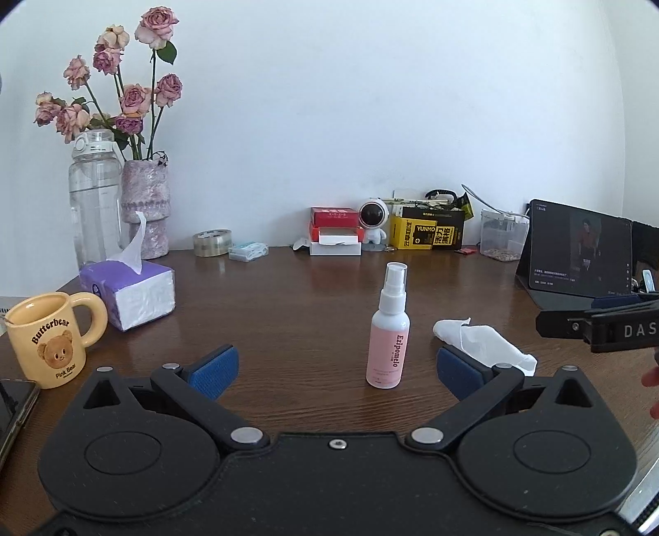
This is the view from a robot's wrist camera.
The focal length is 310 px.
### If you stood behind the camera looking the way it points, which hand would be on the side of the purple tissue box at column 132, row 289: left or right?
Left

### To protect a centred gripper from the purple tissue box at column 132, row 289, on which side should a bumper pad go, right or left?
Left

